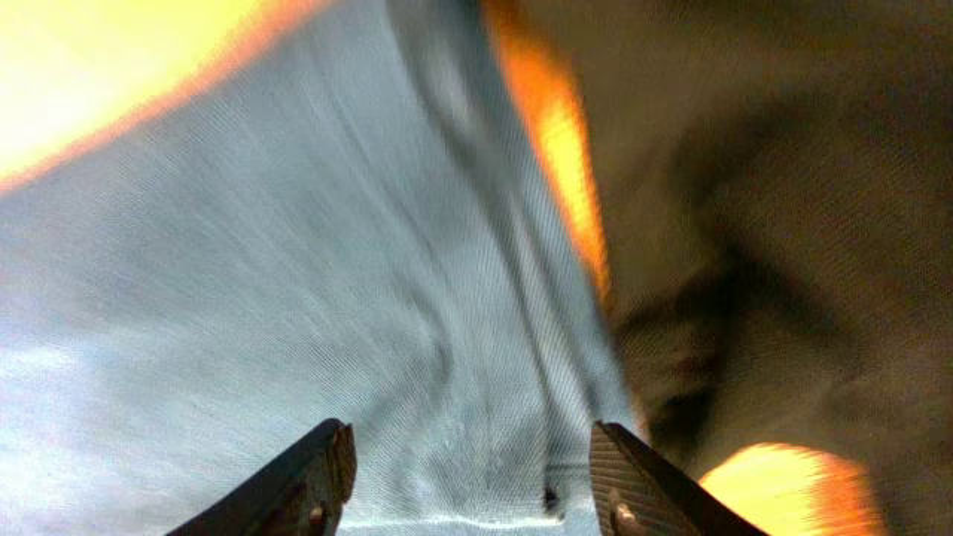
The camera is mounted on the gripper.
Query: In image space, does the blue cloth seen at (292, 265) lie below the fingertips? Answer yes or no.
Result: No
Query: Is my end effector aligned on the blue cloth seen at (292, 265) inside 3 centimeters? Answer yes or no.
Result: No
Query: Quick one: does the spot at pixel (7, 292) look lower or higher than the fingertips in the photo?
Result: Higher
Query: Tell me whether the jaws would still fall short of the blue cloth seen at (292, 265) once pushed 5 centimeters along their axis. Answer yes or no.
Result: Yes
